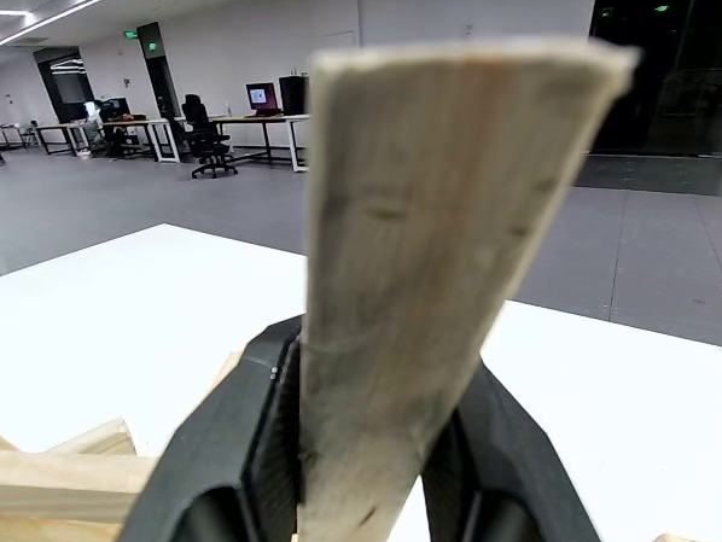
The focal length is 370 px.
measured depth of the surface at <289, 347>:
7.0cm
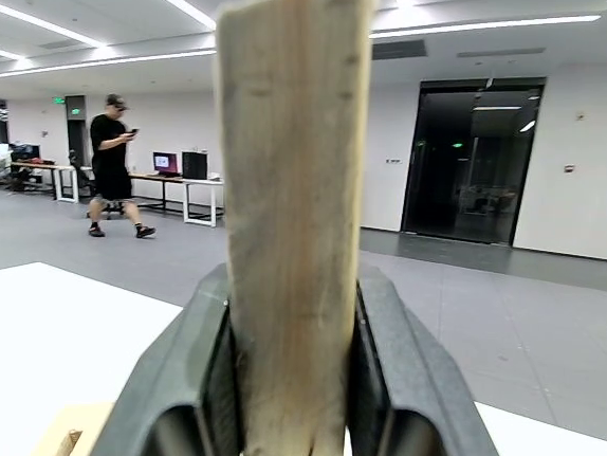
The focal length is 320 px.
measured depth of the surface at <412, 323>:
6.2cm
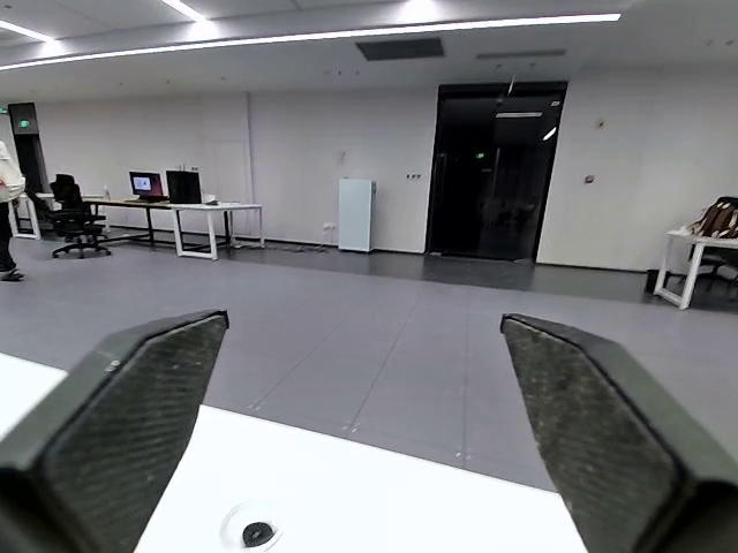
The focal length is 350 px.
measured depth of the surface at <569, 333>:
7.5cm
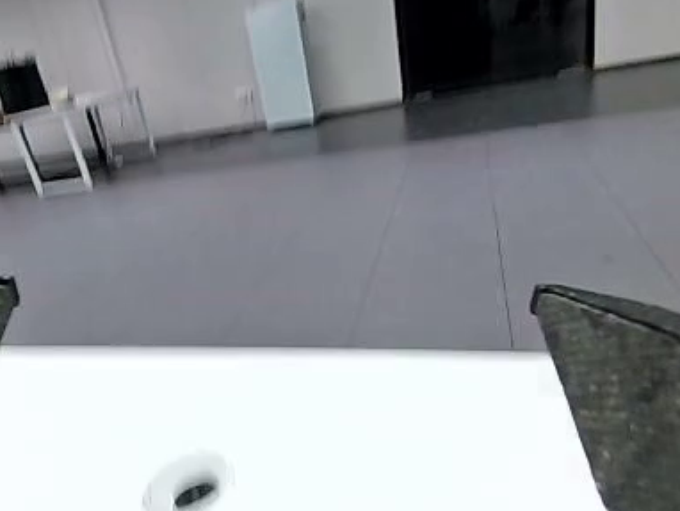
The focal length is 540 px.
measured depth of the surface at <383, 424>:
34.4cm
